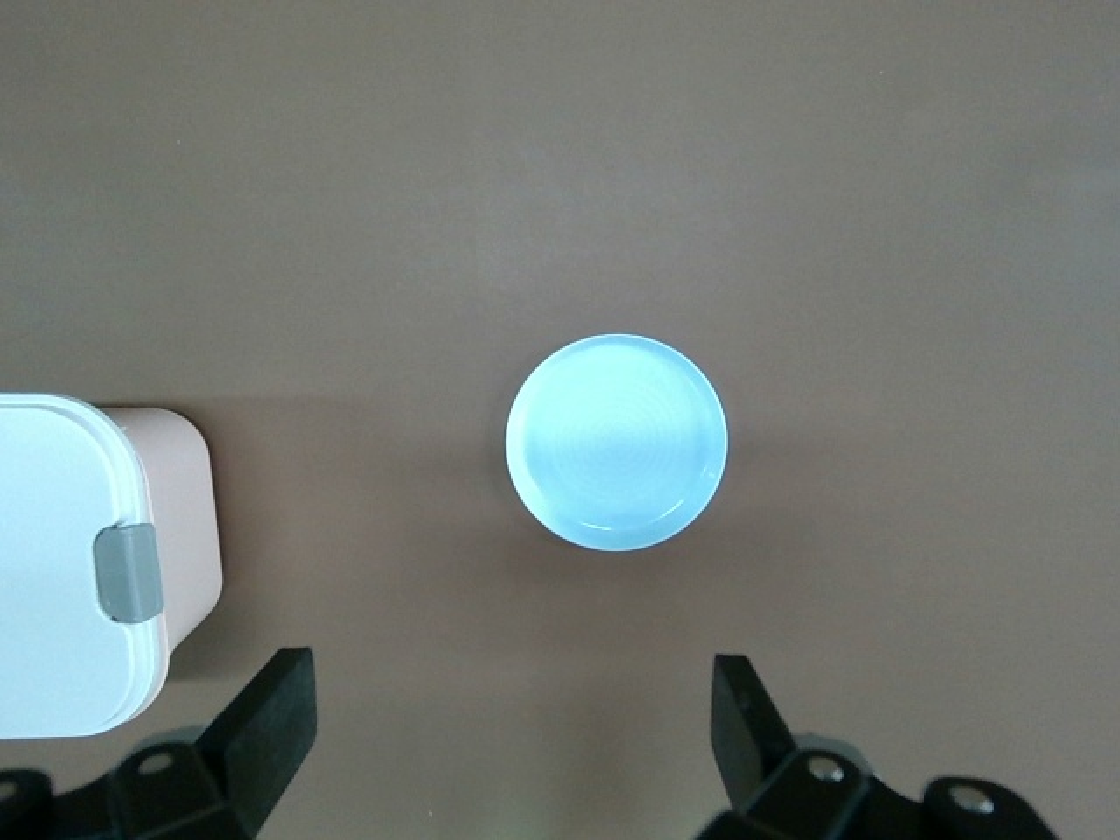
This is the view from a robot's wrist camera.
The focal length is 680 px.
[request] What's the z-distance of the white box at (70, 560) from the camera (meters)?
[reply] 0.44
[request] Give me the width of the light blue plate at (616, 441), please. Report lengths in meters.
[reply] 0.18
